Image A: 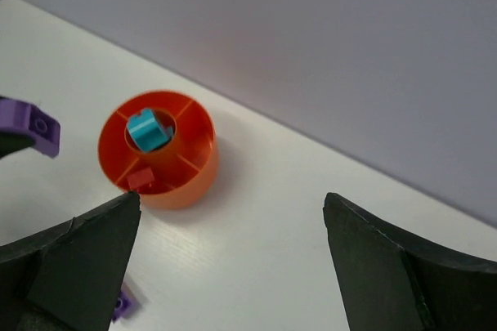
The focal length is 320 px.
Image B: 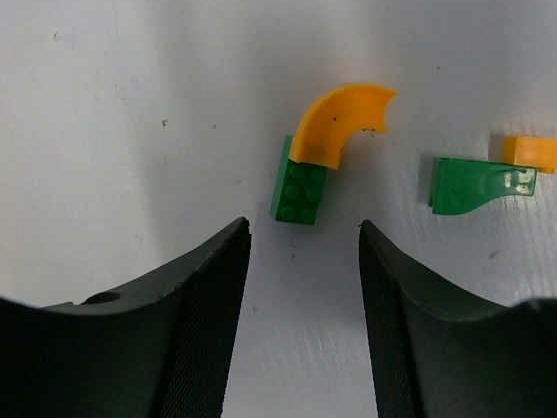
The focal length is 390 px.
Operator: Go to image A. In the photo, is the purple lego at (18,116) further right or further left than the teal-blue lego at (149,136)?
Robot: Left.
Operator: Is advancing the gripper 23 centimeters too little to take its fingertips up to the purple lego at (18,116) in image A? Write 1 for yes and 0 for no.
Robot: 0
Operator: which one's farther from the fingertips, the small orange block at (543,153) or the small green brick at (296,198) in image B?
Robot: The small orange block.
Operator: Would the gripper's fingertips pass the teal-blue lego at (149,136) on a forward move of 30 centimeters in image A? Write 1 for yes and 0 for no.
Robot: 1
